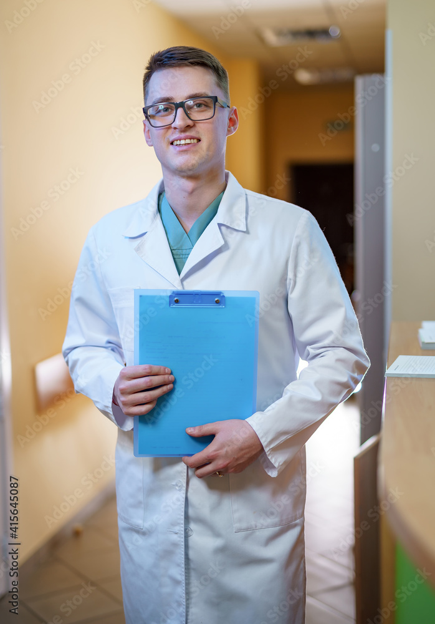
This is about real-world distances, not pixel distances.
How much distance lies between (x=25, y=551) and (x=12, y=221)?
1.39m

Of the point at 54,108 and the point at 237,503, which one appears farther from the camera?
the point at 54,108

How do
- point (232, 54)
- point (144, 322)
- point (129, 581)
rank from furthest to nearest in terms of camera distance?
point (232, 54), point (129, 581), point (144, 322)

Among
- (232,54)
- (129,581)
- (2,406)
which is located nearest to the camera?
(129,581)

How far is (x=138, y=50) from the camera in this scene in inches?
121

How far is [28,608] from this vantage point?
2.32 meters

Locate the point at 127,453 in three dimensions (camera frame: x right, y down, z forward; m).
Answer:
(-0.21, 0.33, 1.36)

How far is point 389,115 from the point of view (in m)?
2.75

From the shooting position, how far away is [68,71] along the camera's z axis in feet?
9.01

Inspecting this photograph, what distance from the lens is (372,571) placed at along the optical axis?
174 cm

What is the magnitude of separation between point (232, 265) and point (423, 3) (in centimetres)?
209

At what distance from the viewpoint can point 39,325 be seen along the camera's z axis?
259 centimetres

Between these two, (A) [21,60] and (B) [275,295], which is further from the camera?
(A) [21,60]

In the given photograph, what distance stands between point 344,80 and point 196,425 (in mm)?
5942

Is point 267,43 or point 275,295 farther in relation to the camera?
point 267,43

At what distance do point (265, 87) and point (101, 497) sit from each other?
4.33 metres

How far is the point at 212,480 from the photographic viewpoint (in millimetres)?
1273

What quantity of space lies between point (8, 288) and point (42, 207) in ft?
1.44

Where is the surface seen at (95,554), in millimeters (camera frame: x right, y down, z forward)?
(-563, 1120, 2713)

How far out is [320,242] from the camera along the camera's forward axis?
4.24ft

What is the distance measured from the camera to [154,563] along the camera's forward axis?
1307mm

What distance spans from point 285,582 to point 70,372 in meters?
0.68

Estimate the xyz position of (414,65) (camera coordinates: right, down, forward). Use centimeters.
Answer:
(91, -113, 270)
